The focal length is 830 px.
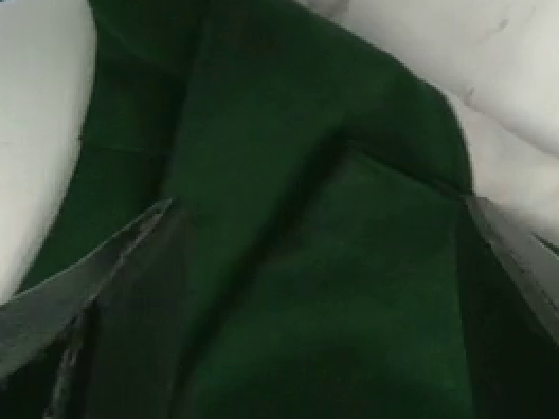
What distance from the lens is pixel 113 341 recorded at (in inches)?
3.95

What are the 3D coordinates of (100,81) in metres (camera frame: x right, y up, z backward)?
(-0.038, 0.028, -0.179)

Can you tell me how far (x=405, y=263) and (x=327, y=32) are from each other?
2.36 inches

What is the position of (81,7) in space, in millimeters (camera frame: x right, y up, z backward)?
(-42, 43, -176)

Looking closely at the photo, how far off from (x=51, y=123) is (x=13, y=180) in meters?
0.01

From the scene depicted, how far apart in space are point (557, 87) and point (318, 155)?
0.09 metres

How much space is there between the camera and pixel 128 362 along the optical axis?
108 millimetres

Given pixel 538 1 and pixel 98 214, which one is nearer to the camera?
pixel 98 214

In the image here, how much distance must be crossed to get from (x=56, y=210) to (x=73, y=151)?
14mm

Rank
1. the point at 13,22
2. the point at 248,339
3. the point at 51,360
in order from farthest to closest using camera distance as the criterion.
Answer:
the point at 248,339 > the point at 13,22 > the point at 51,360

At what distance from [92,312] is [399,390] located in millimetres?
137

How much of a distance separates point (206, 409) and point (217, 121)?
7.3 cm

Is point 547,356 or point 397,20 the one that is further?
point 397,20

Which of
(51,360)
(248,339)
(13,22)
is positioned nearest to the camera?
(51,360)

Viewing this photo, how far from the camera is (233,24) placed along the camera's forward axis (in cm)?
16.2

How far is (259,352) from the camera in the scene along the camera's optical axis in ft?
0.66

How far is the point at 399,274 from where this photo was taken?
0.20 m

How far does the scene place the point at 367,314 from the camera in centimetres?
20.5

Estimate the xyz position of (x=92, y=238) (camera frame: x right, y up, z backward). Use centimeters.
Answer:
(-4.1, -0.6, -18.9)

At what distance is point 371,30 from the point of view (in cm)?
20.0

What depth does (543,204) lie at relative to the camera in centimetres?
21.0

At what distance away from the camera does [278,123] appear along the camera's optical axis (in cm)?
17.5

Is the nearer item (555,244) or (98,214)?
(98,214)
